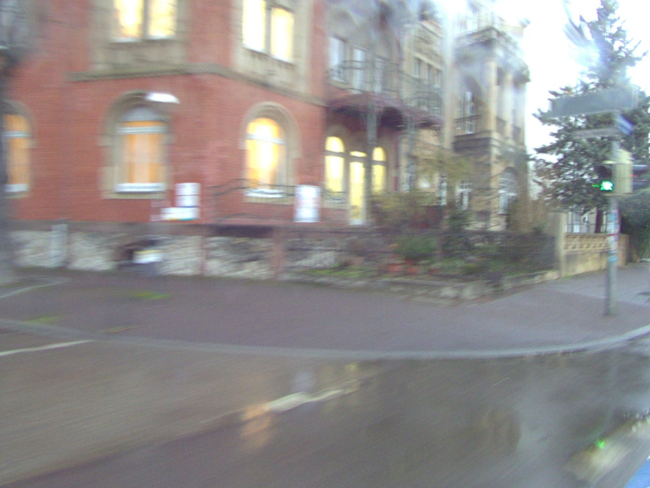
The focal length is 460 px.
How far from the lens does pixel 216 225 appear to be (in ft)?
37.6

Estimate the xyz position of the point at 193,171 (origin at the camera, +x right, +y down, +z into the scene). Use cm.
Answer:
(-343, -180, 1164)

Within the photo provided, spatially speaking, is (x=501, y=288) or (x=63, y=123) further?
(x=63, y=123)

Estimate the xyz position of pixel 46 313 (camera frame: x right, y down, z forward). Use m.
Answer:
(-4.24, 1.02, 6.76)

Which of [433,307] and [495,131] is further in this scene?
[495,131]

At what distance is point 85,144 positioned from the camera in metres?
12.2

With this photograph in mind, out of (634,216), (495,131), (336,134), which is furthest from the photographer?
(634,216)

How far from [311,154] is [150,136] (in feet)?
15.9

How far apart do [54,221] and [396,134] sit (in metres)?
12.5

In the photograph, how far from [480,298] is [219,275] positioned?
609 centimetres

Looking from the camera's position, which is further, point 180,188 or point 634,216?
point 634,216

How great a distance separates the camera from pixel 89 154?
1221cm

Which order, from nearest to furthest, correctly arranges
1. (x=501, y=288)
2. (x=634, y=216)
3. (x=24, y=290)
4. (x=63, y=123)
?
(x=24, y=290), (x=501, y=288), (x=63, y=123), (x=634, y=216)

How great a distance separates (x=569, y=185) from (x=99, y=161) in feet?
62.9

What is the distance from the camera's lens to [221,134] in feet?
38.6

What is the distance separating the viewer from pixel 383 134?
17479mm

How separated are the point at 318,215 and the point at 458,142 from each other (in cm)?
1014

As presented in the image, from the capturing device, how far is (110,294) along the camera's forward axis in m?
8.52

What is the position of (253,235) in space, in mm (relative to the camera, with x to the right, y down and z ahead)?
(-1752, -202, 11128)

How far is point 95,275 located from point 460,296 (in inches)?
341

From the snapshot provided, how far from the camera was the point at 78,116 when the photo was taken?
12.2m

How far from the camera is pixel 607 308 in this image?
9.45 meters

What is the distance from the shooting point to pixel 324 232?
473 inches
